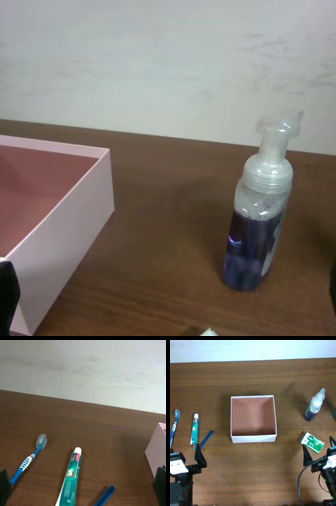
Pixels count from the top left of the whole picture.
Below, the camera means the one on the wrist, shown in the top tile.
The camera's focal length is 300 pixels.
Along the line the hand is pointing, how far ahead of the fingertips does the pump bottle at pixel (257, 219) lie?
Only counting the approach direction, the pump bottle at pixel (257, 219) is forward of the fingertip plane by 14.4 centimetres.
Which direction, left or right, aligns the end effector with the pump bottle at pixel (257, 219)?
In the photo, the pump bottle at pixel (257, 219) is found to the right of the gripper.
